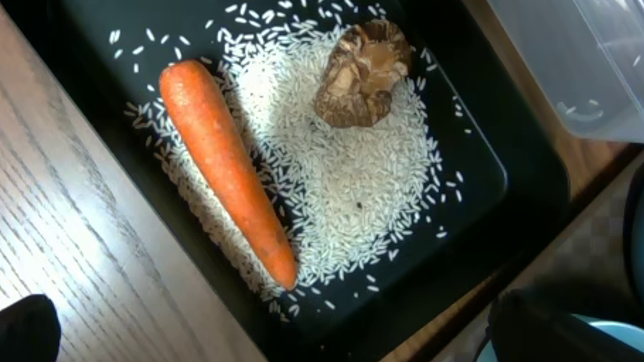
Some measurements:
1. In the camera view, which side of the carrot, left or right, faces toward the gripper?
Right.
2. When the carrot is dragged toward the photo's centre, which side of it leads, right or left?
Right.
